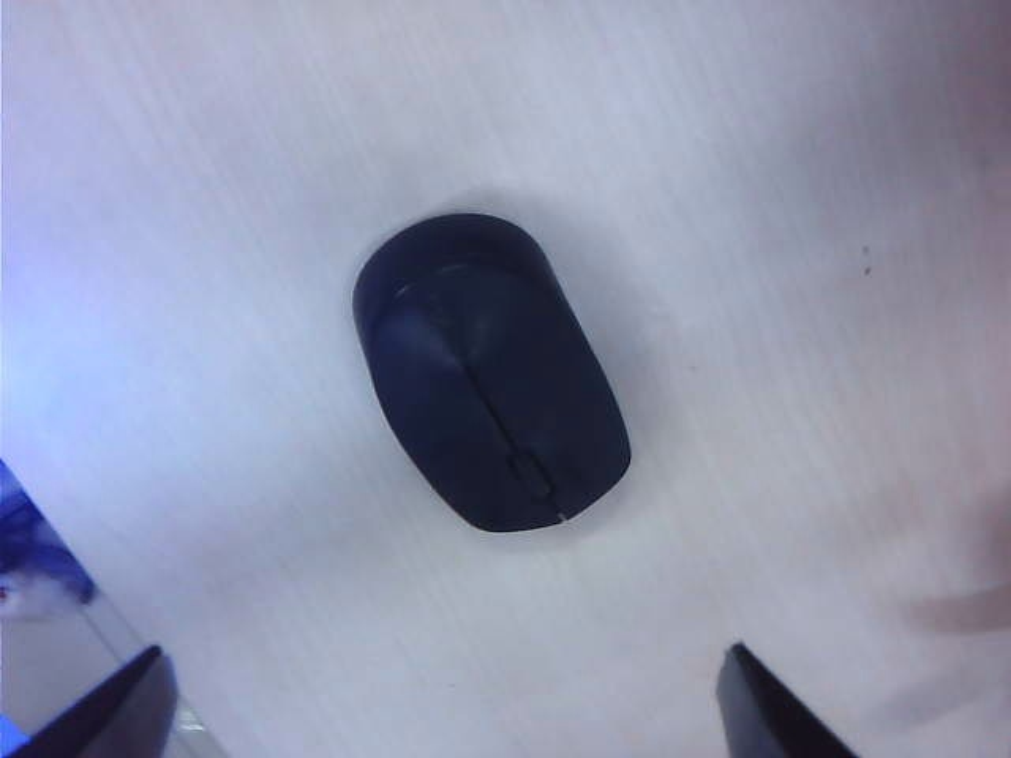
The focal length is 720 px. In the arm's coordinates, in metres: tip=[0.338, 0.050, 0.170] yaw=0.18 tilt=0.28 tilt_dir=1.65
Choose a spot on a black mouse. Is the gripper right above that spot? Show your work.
Black mouse: at (496, 398)
Where the gripper would land: (477, 409)
Error right in the image ≈ 0.005 m
Error up in the image ≈ 0.003 m
Image right, in the arm's axes = (cos(yaw), sin(yaw)) = (cos(0.18), sin(0.18)) = (0.984, 0.179)
Image up, in the arm's axes = (-sin(yaw), cos(yaw)) = (-0.179, 0.984)
Move = error right * image right + error up * image up = 0.005 * (0.984, 0.179) + 0.003 * (-0.179, 0.984) = (0.004, 0.004) m
Goal = tip + move = (0.338, 0.050) + (0.004, 0.004) = (0.342, 0.054) m
Distance to move = sqrt(0.004^2 + 0.004^2) = 0.006 m
Lined up (within 0.02 m)? 0.006 < 0.02, so yes
